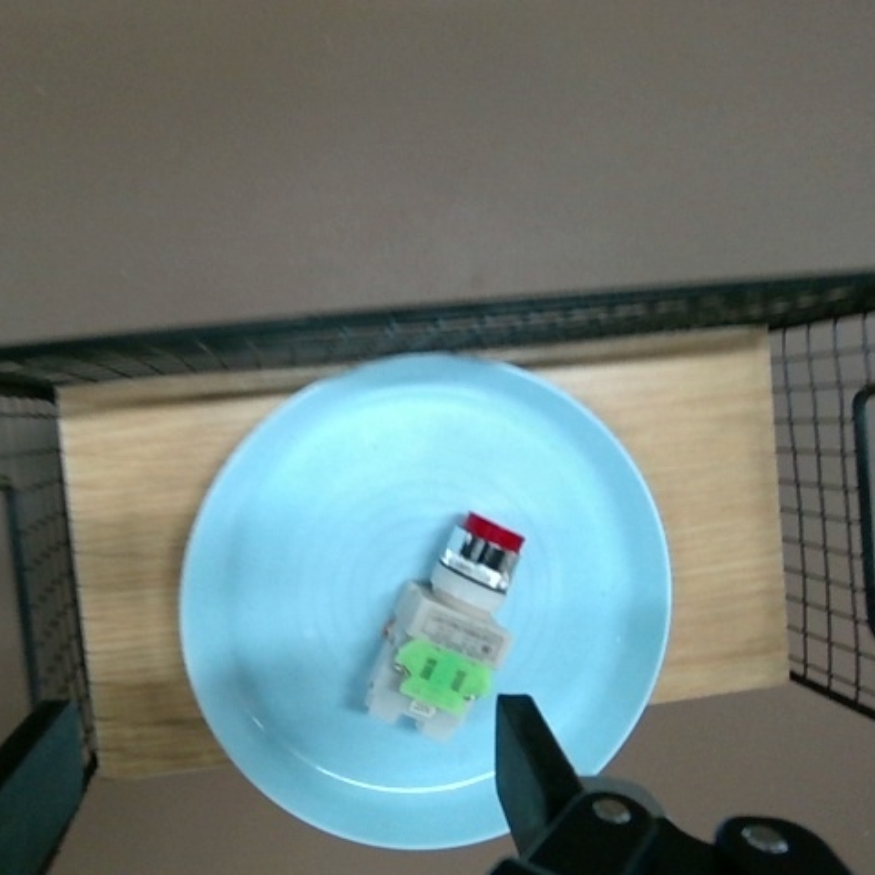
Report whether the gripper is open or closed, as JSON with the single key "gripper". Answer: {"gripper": "open"}
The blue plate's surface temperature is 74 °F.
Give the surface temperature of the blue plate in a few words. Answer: 74 °F
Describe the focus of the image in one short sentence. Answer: The image is slightly soft and blurry.
Would a 80 millimetres advance of the TCP along its approach vector fall short of the plate at <294, 602>? Reply YES or NO. Answer: YES
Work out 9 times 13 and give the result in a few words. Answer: It's 117
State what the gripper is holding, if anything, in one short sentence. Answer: The gripper isn't holding anything.
